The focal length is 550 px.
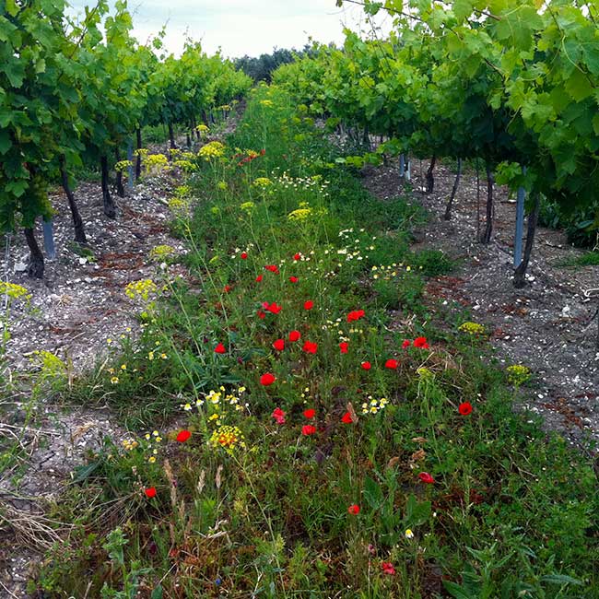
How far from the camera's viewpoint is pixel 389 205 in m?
7.18

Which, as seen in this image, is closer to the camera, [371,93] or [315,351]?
[315,351]

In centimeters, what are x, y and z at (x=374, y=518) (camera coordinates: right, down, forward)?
(34, 100, 250)

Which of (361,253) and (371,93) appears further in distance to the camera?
(371,93)

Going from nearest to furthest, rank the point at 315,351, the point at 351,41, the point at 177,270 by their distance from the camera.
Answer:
the point at 315,351
the point at 177,270
the point at 351,41

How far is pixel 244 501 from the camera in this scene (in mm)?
2527

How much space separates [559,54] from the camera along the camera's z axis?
246 centimetres

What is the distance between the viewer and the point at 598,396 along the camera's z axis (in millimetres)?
3352

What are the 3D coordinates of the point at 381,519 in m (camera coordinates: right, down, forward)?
(0.36, 0.98, 2.45)

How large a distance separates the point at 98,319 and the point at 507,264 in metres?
3.87

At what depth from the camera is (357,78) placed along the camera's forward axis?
823 centimetres

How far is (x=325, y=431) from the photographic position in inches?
120

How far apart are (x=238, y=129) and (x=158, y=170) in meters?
11.5

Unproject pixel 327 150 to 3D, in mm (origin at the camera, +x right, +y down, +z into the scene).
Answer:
(526, -2784, 10242)

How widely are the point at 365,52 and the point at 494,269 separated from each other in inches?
163

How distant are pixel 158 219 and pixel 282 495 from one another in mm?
5466

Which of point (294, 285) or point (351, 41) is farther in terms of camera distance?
point (351, 41)

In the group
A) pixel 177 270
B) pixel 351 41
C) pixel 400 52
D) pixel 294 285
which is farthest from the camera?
pixel 351 41

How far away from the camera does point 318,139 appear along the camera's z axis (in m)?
11.9

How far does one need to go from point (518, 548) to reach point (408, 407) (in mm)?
1175

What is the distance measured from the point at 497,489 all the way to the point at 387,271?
2.24m

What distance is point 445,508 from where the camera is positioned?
2588 mm

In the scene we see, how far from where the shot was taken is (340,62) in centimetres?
933
